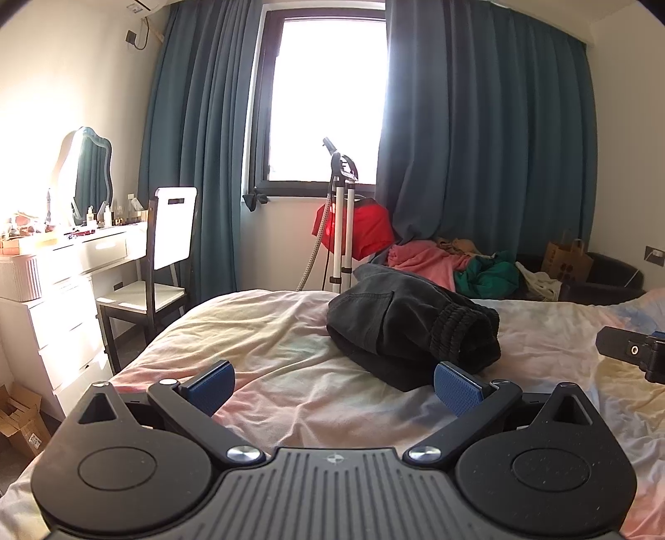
40 cm wide hole, the black garment at <395, 323> pass or not
Reply YES or NO.
YES.

whats closer to the camera the black garment at <395, 323> or the pink blanket at <421, 257>
black garment

How far would I have to move to get from the pink blanket at <421, 257> to the black garment at <395, 323> in a straight line? Give it in centimeters. Just the number.
116.3

